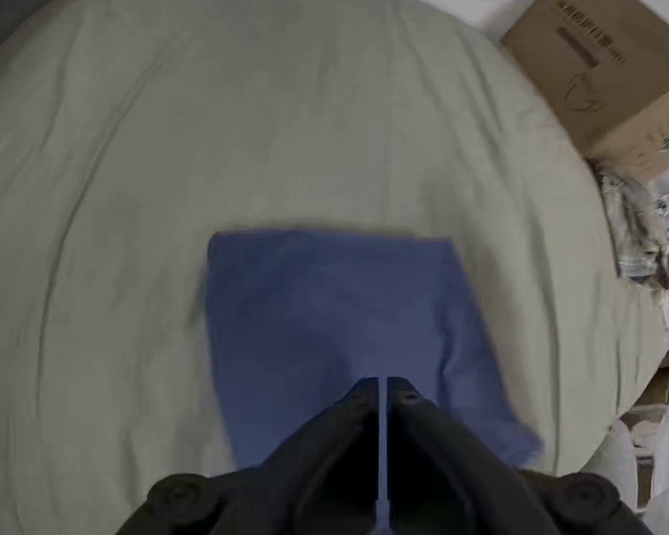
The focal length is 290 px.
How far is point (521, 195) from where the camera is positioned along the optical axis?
330 millimetres

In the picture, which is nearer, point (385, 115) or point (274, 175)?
point (274, 175)

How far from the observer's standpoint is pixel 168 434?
0.141 m

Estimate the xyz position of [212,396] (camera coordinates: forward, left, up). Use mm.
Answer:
(160, 78, -79)

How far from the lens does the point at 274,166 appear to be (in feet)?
0.763

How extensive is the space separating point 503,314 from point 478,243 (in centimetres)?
7.8

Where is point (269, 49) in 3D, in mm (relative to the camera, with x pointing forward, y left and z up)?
(293, 95, 273)

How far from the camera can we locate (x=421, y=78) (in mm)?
364

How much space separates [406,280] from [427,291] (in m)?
0.021

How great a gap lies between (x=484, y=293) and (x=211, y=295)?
0.234m

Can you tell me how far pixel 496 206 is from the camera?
299mm

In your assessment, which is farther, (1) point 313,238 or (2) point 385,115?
(2) point 385,115

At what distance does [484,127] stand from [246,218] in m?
0.376

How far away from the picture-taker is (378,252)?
0.221 m

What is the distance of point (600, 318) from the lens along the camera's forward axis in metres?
0.306

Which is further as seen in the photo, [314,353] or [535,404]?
[535,404]

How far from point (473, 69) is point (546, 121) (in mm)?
239

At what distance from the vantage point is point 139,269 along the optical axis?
174 millimetres

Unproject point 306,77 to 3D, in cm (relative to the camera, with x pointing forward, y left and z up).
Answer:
(28.7, 4.1, 21.8)

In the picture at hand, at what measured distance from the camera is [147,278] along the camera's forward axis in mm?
174

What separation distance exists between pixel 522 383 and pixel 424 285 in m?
0.147
